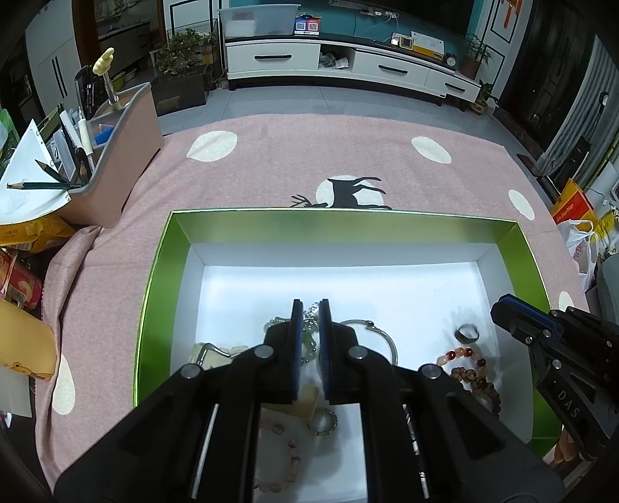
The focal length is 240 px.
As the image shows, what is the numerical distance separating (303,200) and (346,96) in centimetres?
149.2

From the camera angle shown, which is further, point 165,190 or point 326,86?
point 326,86

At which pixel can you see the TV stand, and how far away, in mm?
[348,65], 1296 mm

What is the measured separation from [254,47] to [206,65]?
13.35 inches

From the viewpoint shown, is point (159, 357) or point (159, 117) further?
point (159, 117)

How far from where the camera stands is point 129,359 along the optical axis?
137 mm

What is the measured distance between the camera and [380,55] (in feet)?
3.865

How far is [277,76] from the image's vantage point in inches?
51.55

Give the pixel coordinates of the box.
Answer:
(162, 247)

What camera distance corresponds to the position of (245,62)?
114.8 cm

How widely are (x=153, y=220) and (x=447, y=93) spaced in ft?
7.039

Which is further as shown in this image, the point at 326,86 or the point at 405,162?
the point at 326,86

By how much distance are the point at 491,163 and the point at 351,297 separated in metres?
0.401

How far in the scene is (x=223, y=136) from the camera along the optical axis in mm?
284

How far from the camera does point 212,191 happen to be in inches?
9.29

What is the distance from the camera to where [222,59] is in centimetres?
118.2

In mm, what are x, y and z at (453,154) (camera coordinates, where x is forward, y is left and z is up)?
(322, -239, 152)

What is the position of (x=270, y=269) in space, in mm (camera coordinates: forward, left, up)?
(190, 32, -19)

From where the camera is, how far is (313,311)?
0.572 feet
